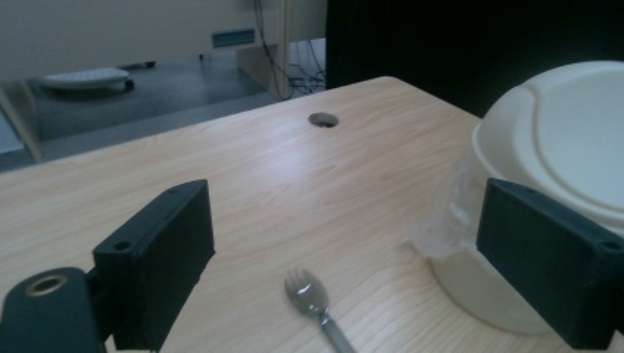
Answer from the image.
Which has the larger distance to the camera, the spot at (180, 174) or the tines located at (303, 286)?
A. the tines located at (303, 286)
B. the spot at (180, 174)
B. the spot at (180, 174)
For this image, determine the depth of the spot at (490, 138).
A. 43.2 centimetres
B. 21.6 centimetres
B. 21.6 centimetres
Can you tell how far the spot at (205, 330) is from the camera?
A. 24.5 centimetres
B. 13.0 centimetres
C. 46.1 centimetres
A. 24.5 centimetres
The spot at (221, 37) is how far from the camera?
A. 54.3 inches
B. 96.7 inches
A. 54.3 inches
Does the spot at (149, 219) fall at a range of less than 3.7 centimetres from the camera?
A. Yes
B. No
B. No
